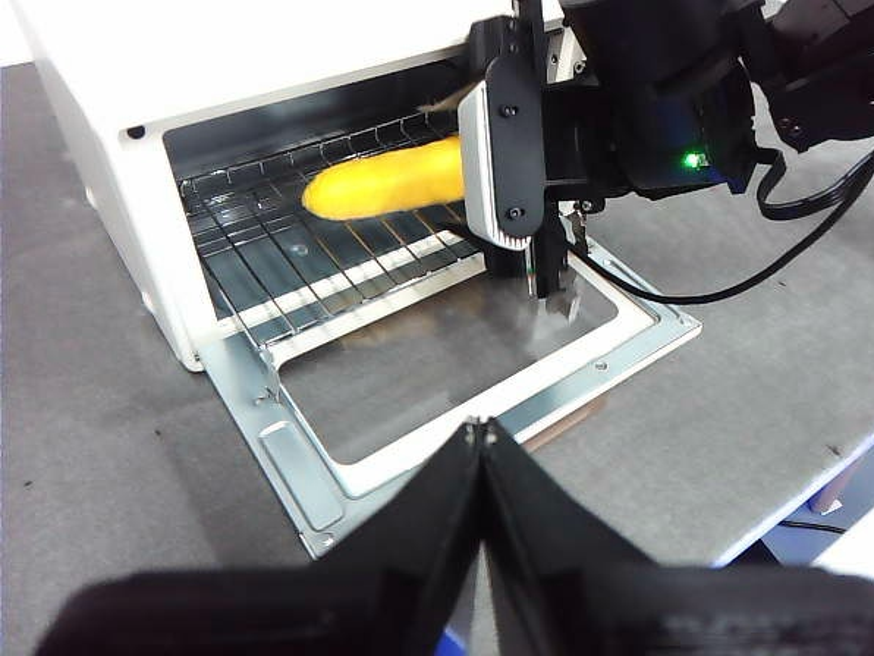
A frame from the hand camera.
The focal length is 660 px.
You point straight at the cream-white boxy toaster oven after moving 0.128 m left and 0.060 m up.
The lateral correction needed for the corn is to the left.
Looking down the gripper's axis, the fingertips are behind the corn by 0.230 m.
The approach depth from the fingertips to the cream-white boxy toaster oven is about 0.227 m.
